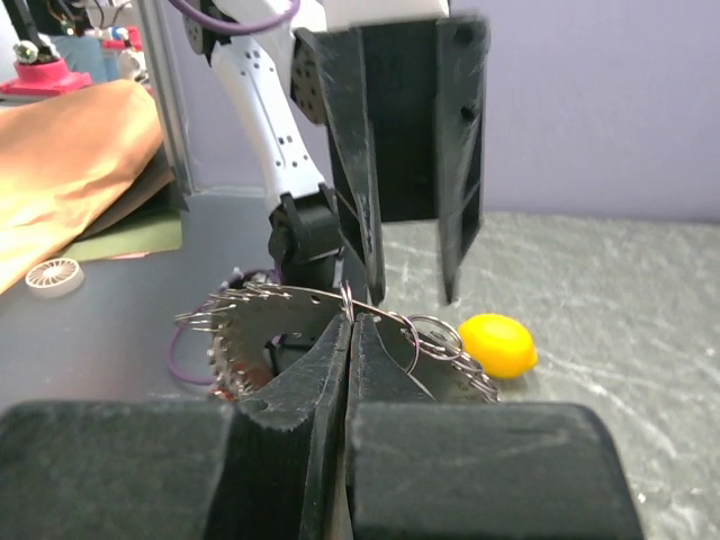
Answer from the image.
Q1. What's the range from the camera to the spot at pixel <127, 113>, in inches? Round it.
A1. 33 in or so.

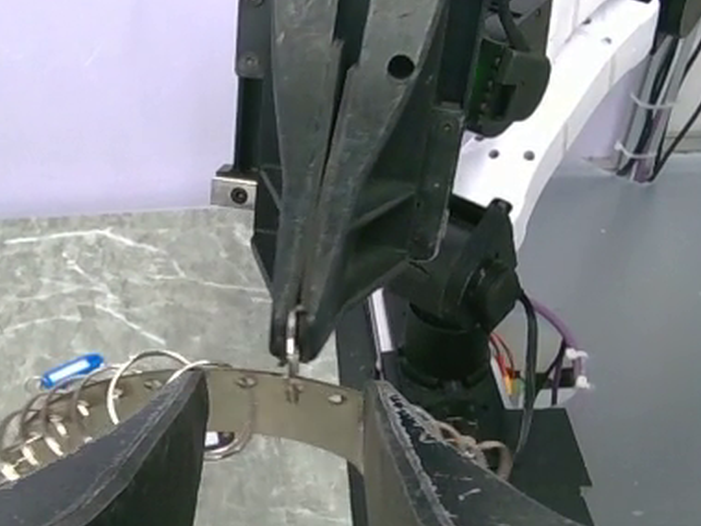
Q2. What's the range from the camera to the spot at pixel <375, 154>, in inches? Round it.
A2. 7 in or so.

